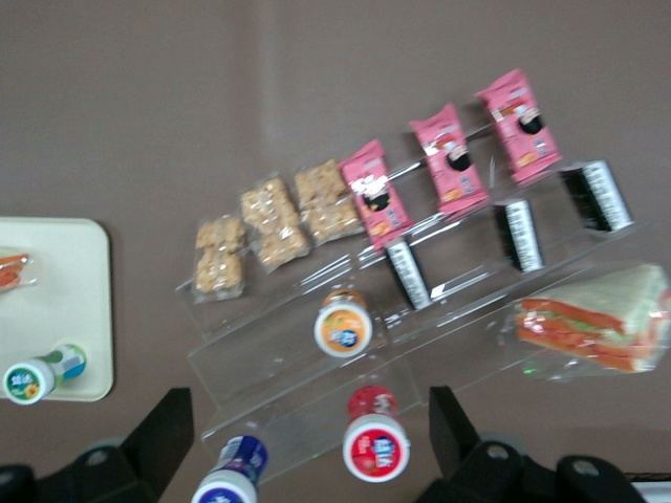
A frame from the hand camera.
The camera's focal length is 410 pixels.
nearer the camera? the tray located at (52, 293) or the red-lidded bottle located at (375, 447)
the red-lidded bottle

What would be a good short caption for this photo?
Packaged snacks on a clear tiered rack

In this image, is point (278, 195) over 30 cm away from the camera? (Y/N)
Y

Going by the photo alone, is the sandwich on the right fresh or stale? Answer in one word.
Unknown

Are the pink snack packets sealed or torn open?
They look sealed

